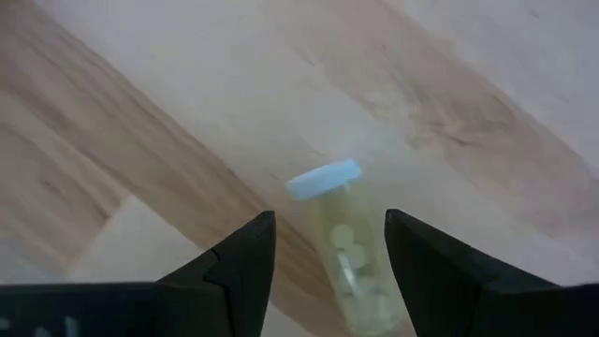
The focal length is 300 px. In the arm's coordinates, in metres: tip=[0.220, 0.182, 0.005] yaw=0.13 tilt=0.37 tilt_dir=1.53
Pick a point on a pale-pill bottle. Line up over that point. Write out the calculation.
Pale-pill bottle: at (345, 245)
Spot straight below the gripper: (323, 217)
Offset right in the picture ≈ 0.008 m
Offset up in the picture ≈ -0.012 m
Picture right, in the arm's axes = (cos(yaw), sin(yaw)) = (cos(0.13), sin(0.13)) = (0.992, 0.130)
Picture up, in the arm's axes = (-sin(yaw), cos(yaw)) = (-0.130, 0.992)
Move = offset right · picture right + offset up · picture up = 0.008 · (0.992, 0.130) + (-0.012) · (-0.130, 0.992) = (0.009, -0.011) m
Target = tip + move = (0.220, 0.182) + (0.009, -0.011) = (0.229, 0.171) m
Length of the move = √(0.009² + (-0.011)²) = 0.014 m
Lined up before moving (within 0.02 m)? 0.014 < 0.02, so yes
